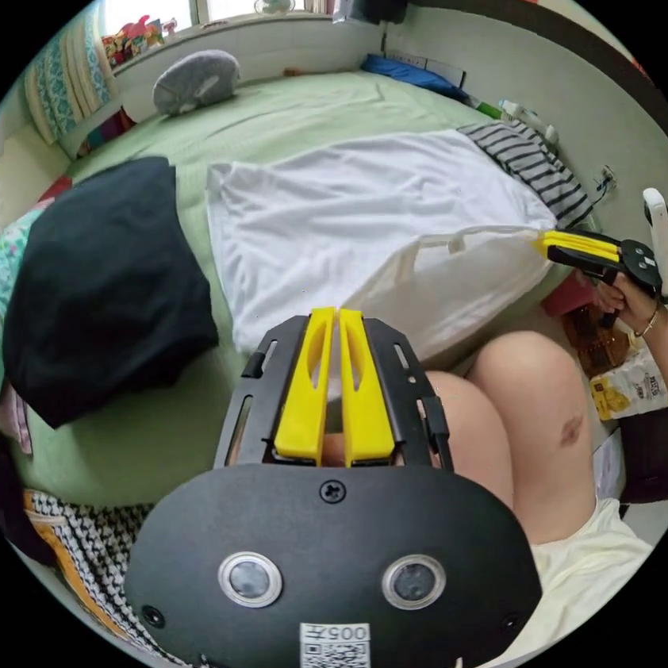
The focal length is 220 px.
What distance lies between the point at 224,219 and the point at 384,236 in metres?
0.210

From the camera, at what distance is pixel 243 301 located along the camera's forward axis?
20.6cm

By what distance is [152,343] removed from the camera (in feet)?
0.473

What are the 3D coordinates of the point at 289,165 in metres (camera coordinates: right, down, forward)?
(-0.073, -0.274, 0.296)

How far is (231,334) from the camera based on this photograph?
0.726ft

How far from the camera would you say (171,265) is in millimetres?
166

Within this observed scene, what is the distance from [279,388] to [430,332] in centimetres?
19.2

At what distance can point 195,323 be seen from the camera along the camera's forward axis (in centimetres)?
15.6

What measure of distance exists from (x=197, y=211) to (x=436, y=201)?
36.4cm

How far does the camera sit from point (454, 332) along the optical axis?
0.229 m

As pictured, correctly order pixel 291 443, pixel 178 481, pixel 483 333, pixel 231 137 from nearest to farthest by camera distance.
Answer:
pixel 291 443 → pixel 178 481 → pixel 483 333 → pixel 231 137

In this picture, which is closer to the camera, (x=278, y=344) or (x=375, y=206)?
(x=278, y=344)

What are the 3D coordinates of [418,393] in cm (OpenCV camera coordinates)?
(3.2, 2.3, 7.9)

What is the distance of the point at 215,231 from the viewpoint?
256 mm

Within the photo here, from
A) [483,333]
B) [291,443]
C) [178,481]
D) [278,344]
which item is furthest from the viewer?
[483,333]

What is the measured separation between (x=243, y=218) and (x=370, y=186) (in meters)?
0.186

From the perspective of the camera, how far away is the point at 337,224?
0.251 m

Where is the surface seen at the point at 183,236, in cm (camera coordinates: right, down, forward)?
(-16.5, -10.4, 19.6)

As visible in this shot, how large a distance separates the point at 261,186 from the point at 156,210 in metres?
0.146

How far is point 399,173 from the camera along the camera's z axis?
29.4 cm

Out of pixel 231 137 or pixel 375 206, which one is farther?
pixel 231 137

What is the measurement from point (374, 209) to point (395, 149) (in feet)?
0.640

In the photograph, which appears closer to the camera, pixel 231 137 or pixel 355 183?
pixel 355 183
